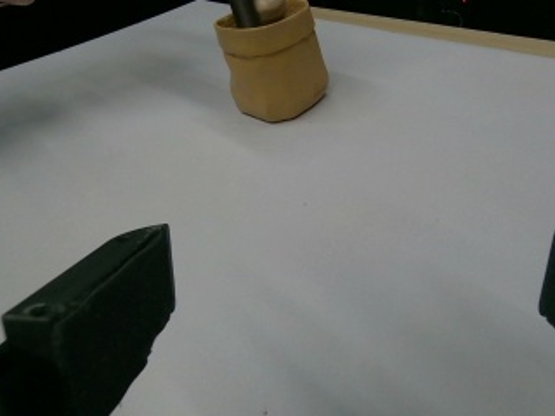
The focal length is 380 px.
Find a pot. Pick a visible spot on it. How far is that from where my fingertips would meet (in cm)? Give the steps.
Where the fingertips would meet: pixel (348, 229), depth ≈ 11.2 cm
Pot: pixel (273, 61), depth ≈ 28.2 cm
Ahead = object depth - fingertip depth = 28.2 - 11.2 = 17.0 cm
Right of the fingertips ≈ -4.3 cm
Down from the fingertips ≈ -11.6 cm
Straight-line distance = sqrt(ahead^2 + right^2 + down^2) = sqrt(17.0^2 + (-4.3)^2 + (-11.6)^2) = 21.0 cm
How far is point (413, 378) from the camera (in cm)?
15.2
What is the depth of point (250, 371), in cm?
16.5
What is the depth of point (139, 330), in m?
0.07
